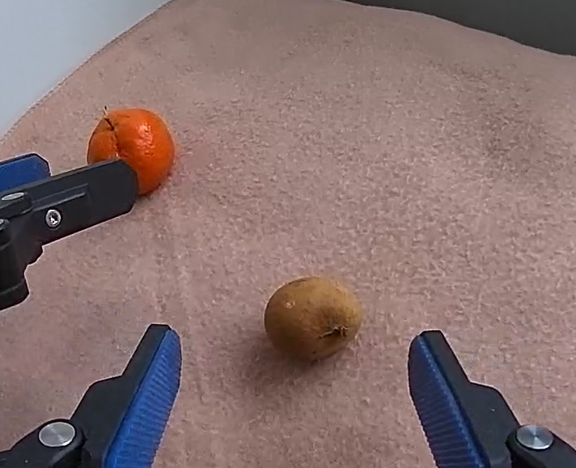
Which is farther out, pixel x=247, y=119 or pixel x=281, y=26? pixel x=281, y=26
From the camera, how far is pixel x=235, y=6 in centimeters? Number only. 29.9
Say the depth of pixel x=222, y=202. Answer in centimeters. Number only. 20.6
Hey, which is nearer the camera, pixel x=489, y=217 or pixel x=324, y=122? pixel x=489, y=217
